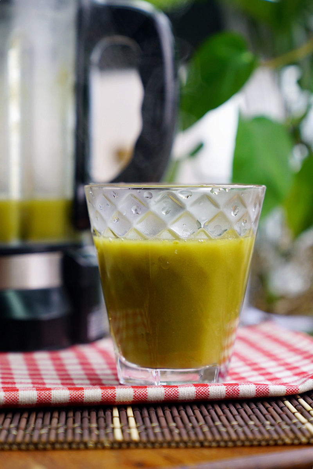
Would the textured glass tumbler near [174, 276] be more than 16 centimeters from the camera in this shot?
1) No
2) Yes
2

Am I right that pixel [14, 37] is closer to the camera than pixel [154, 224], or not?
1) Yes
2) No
2

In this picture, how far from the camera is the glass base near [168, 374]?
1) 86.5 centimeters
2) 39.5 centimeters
2

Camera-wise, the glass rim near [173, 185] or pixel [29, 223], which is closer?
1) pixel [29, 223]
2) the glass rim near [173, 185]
2

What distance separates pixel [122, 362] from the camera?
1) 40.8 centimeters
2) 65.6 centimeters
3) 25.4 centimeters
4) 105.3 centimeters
1

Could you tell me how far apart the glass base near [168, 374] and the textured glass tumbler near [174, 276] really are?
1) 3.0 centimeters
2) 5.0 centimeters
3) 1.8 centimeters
2

